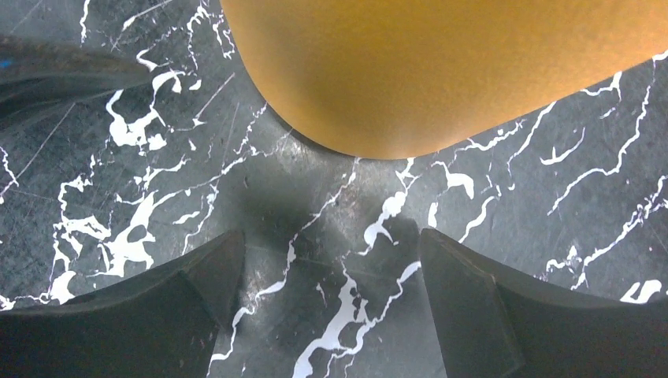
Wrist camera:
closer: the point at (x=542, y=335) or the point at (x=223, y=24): the point at (x=542, y=335)
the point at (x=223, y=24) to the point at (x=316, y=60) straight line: 9.5 cm
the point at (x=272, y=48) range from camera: 9.0 cm
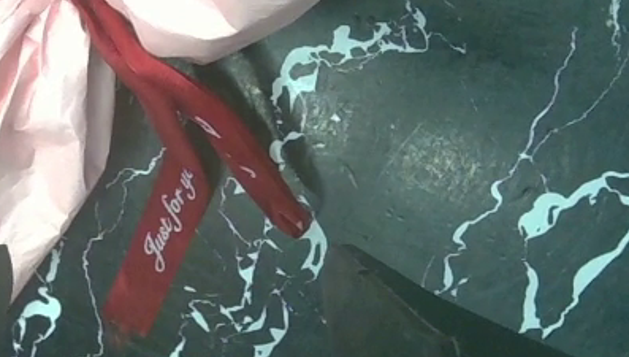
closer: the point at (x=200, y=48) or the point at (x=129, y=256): the point at (x=200, y=48)
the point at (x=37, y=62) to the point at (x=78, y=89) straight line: 2.0 cm
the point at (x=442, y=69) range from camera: 26.9 cm
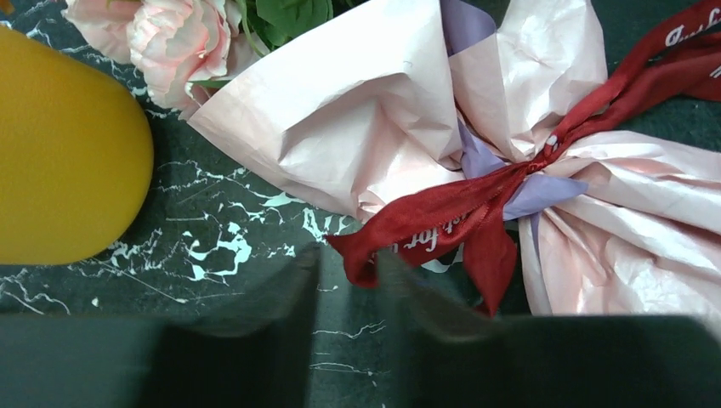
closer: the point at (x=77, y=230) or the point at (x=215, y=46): the point at (x=215, y=46)
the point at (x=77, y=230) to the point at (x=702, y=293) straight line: 26.8 cm
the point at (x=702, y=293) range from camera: 11.7 cm
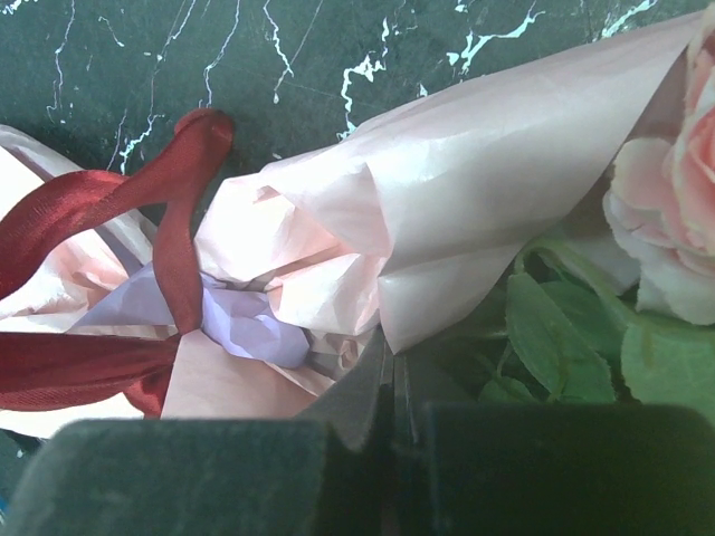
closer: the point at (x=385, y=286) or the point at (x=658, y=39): the point at (x=658, y=39)
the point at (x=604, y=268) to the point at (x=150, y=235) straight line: 14.7 cm
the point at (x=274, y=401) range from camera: 14.4 cm
